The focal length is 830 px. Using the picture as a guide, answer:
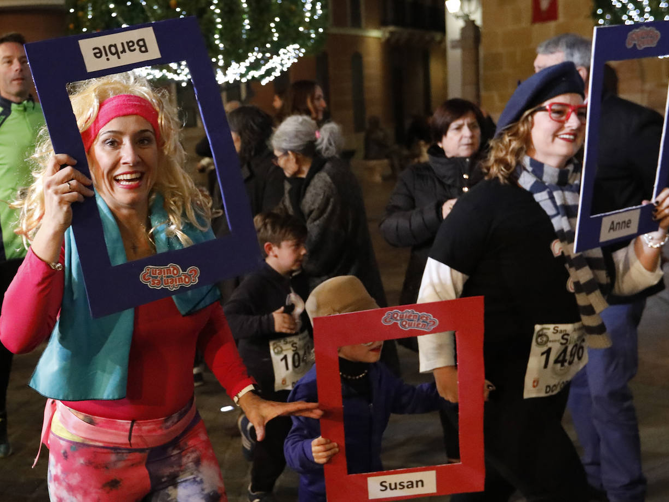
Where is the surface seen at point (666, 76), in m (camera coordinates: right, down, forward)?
(4.45, -2.33, 11.19)

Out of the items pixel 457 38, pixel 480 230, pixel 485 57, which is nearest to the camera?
pixel 480 230

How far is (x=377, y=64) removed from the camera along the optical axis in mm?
31668

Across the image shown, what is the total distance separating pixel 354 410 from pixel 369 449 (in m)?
0.14

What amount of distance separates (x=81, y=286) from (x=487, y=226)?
120 cm

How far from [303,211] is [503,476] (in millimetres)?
1935

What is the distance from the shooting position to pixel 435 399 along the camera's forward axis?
2566mm

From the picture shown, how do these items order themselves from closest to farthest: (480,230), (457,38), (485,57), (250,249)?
(250,249) → (480,230) → (485,57) → (457,38)

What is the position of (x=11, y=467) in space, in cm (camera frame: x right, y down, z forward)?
(-164, 110, 424)

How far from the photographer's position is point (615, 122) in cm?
324

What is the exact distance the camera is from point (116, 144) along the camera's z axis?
72.1 inches

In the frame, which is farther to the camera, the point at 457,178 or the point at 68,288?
the point at 457,178

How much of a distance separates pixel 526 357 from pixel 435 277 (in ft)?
1.19

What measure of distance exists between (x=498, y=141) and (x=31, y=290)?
1483 mm

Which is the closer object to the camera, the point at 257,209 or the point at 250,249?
the point at 250,249

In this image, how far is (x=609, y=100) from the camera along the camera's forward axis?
334cm

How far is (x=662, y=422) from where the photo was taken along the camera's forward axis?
4.41m

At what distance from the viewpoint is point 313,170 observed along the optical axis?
13.6ft

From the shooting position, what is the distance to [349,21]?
29702 mm

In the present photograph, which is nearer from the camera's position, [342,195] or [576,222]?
[576,222]

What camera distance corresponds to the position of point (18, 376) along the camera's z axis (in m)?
5.71

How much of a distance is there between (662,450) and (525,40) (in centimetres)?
991

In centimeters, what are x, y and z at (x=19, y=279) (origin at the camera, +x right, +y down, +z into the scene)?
(-66, 6, 175)
